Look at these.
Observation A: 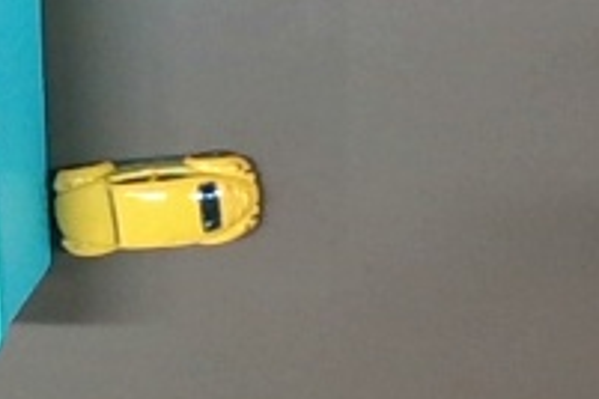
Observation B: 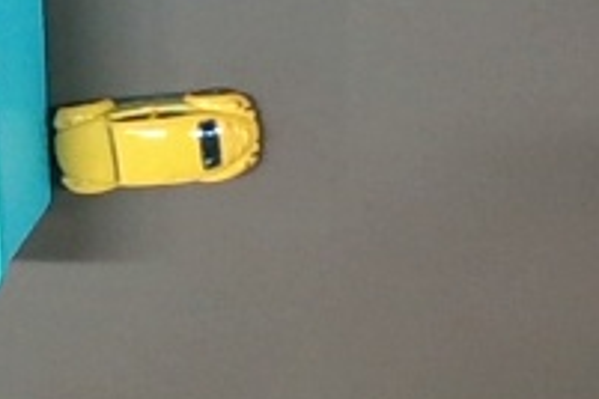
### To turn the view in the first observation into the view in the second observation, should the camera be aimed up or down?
Down.

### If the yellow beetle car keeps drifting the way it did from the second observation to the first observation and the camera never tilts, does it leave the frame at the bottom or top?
Bottom.

